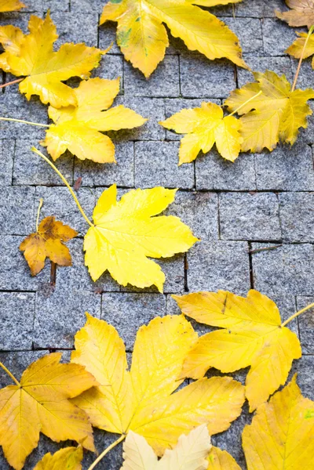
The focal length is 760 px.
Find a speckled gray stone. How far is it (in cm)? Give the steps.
Location: (131, 312)
Endpoints: (102, 319), (165, 305)
Apparent size = √((165 - 102)² + (319 - 305)²) = 65 px
Actual size ≈ 9.9 cm
Distance = focal length × actual size / apparent size = 760 × 9.9 / 65 = 115.8 cm
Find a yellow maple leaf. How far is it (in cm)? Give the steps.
Location: (151, 383)
Endpoints: (74, 350), (233, 419)
Apparent size = √((233 - 74)² + (419 - 350)²) = 173 px
Actual size ≈ 25.2 cm
Distance = focal length × actual size / apparent size = 760 × 25.2 / 173 = 110.7 cm
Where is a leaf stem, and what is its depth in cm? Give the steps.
Location: (65, 183)
Endpoints: (34, 147), (93, 226)
Apparent size = √((93 - 34)² + (226 - 147)²) = 99 px
Actual size ≈ 15.8 cm
Distance = focal length × actual size / apparent size = 760 × 15.8 / 99 = 121.3 cm
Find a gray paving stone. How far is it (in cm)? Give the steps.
Location: (62, 315)
Endpoints: (34, 341), (89, 291)
Apparent size = √((89 - 34)² + (341 - 291)²) = 74 px
Actual size ≈ 11.5 cm
Distance = focal length × actual size / apparent size = 760 × 11.5 / 74 = 118.1 cm
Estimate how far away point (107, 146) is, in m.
1.208
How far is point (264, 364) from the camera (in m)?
1.109
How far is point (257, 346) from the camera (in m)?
1.119
